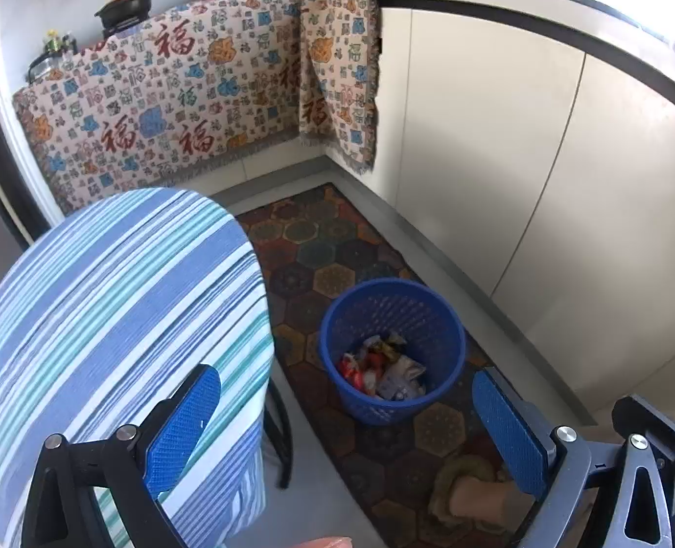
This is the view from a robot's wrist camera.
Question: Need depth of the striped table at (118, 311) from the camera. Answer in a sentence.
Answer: Its depth is about 291 millimeters.

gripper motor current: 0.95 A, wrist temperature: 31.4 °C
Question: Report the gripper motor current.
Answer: The gripper motor current is 0.95 A.

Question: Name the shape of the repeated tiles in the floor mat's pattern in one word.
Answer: Hexagon

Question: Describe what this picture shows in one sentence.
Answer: A gripper with blue pads is held over a room with a striped cloth-covered table, a blue bin with rubbish in it on a patterned mat, and pale cabinets.

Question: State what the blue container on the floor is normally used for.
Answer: It is normally used for holding trash.

